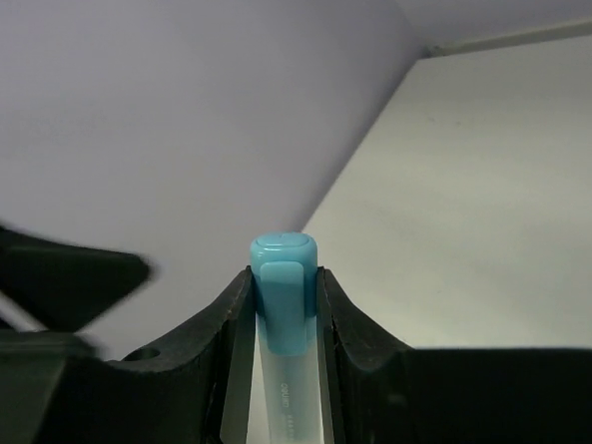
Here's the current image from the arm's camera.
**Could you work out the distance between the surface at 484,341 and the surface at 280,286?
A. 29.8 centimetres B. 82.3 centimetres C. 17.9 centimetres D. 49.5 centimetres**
A

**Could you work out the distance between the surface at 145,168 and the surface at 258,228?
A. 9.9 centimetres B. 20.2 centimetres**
B

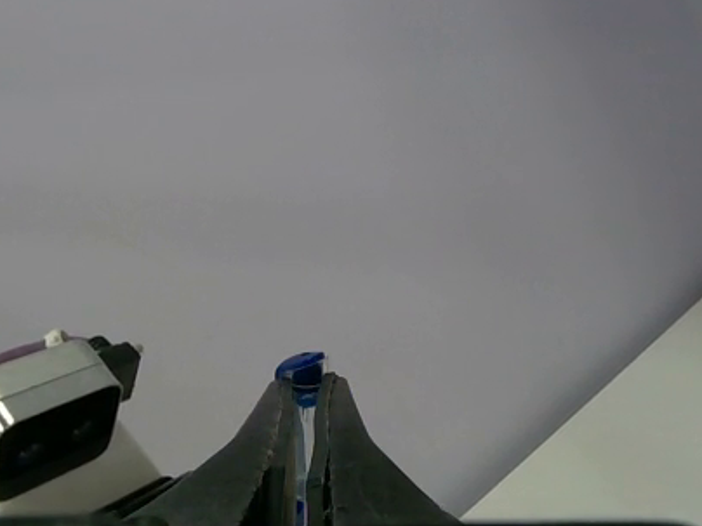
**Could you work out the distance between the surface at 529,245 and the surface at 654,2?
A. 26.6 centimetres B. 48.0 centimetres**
A

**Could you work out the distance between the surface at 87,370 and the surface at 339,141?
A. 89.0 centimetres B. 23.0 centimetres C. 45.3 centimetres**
C

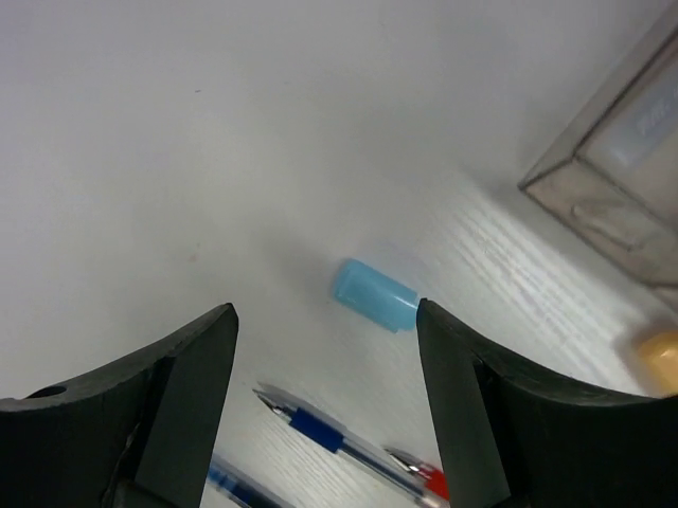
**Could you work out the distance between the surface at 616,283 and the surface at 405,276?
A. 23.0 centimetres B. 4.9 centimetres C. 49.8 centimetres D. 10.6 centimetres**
D

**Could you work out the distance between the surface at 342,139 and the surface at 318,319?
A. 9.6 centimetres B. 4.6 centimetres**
A

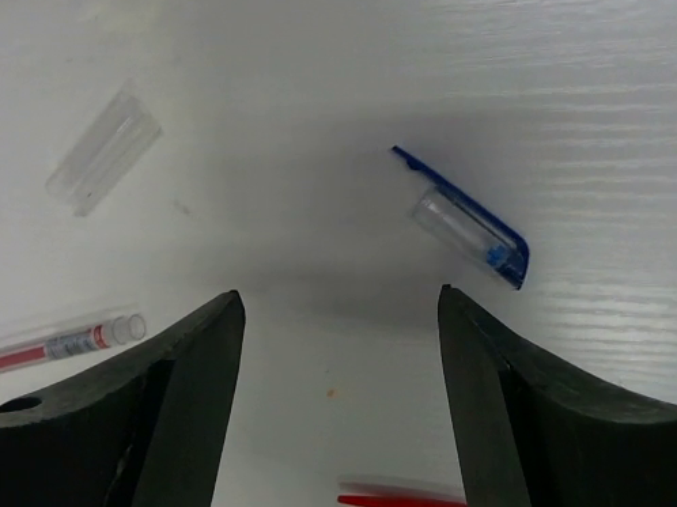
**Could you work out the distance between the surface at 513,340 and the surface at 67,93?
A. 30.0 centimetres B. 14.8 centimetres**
B

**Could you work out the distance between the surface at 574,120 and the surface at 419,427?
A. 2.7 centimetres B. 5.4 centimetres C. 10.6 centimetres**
C

